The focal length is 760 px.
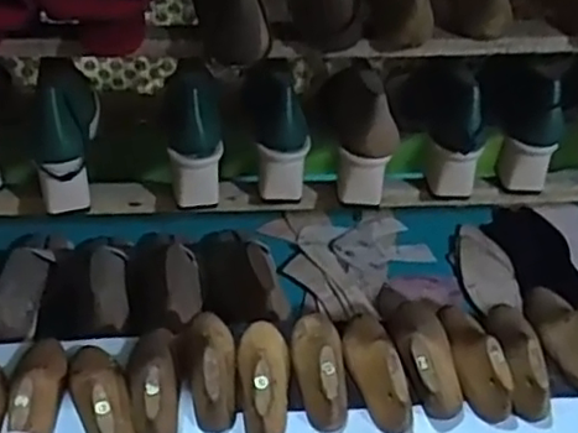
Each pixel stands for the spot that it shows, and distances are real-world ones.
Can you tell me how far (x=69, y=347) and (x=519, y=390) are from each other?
0.453 m

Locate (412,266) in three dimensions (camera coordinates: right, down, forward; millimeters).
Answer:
(180, 73, 1109)

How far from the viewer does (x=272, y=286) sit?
0.891 metres

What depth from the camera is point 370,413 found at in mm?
738

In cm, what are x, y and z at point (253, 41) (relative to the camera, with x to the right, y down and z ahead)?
(-3.1, -15.0, 64.9)

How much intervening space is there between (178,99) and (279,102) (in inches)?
4.02

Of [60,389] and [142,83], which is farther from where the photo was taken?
[142,83]

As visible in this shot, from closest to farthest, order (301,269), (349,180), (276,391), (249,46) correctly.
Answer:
(249,46) < (276,391) < (349,180) < (301,269)

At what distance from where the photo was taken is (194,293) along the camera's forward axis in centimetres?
94.1

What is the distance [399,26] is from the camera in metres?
0.688

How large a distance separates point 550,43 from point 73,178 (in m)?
0.481

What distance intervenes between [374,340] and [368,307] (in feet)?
0.905

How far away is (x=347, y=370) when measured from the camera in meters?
0.767

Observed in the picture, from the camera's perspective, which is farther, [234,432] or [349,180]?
[349,180]

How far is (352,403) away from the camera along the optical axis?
75.5cm

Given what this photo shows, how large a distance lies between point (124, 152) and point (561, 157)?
0.637m

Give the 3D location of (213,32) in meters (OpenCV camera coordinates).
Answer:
(-0.065, -0.158, 0.647)

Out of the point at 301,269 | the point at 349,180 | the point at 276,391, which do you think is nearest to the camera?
the point at 276,391

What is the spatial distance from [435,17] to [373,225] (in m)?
0.498

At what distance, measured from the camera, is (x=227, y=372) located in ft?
2.437

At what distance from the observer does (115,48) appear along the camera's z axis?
26.11 inches

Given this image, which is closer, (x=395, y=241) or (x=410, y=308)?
(x=410, y=308)

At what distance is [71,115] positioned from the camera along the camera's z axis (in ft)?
2.382
